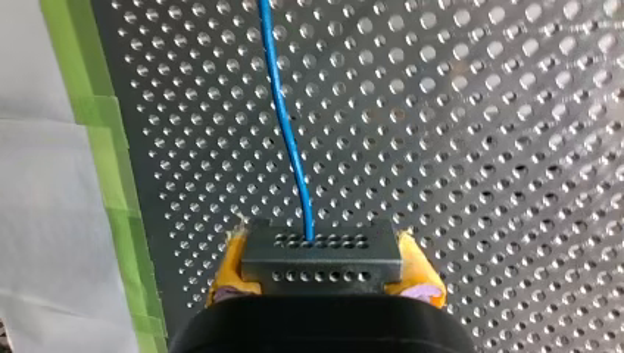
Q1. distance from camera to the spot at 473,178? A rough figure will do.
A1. 31 centimeters

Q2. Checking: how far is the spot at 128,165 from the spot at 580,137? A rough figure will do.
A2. 35 centimeters

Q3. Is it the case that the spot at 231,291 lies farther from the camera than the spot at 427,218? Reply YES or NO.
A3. NO

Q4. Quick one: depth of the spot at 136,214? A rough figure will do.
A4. 42 centimeters

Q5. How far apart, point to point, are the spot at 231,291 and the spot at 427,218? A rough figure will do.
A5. 25 centimeters

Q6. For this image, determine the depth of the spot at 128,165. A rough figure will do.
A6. 40 centimeters

